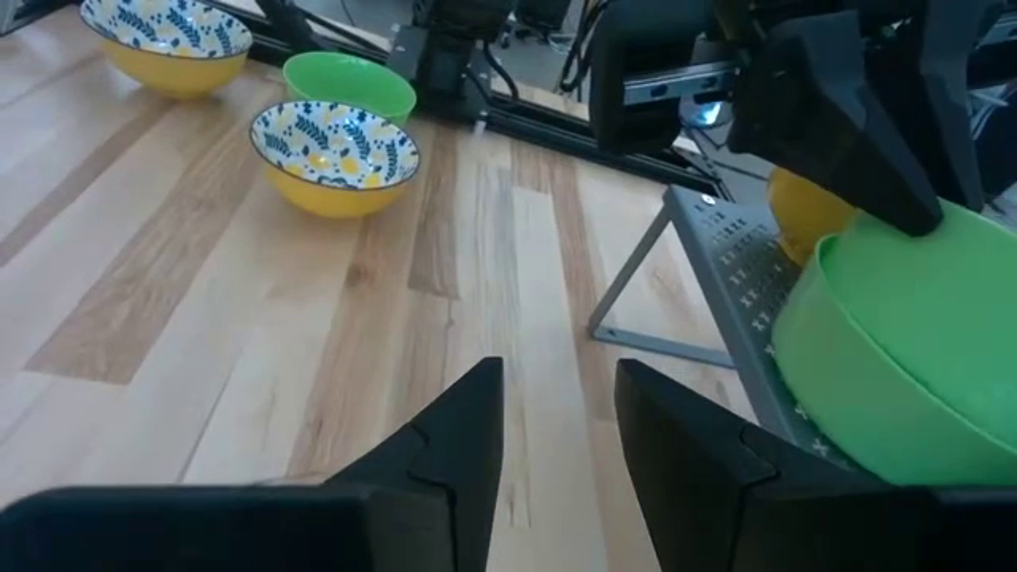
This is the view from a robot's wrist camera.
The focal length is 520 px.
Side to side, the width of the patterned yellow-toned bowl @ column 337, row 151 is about 11 cm.
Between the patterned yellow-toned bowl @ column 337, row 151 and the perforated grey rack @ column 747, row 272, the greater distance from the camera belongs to the patterned yellow-toned bowl.
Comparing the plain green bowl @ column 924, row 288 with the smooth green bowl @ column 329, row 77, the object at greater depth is the smooth green bowl.
